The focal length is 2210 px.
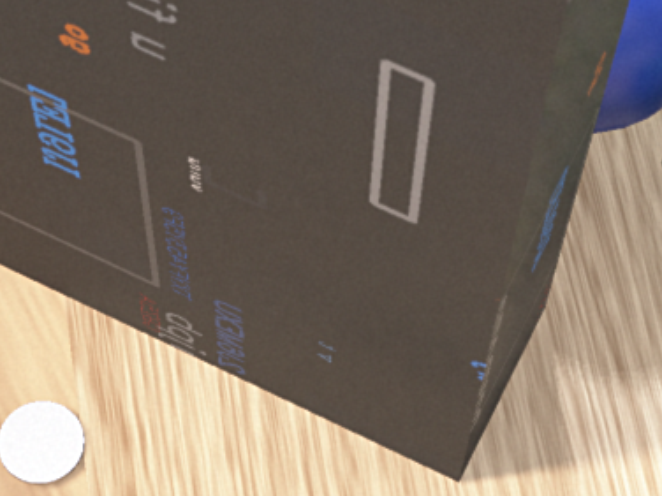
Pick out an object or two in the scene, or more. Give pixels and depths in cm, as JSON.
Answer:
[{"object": "coin", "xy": [41, 442], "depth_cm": 53.9}]

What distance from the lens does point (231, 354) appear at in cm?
53.6

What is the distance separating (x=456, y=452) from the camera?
0.521 meters

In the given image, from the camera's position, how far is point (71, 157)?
47.6 centimetres

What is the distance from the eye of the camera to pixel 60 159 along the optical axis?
0.479 metres

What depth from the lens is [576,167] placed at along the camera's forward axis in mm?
469

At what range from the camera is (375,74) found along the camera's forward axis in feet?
1.244

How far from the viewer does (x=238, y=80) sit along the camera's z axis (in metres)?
0.406
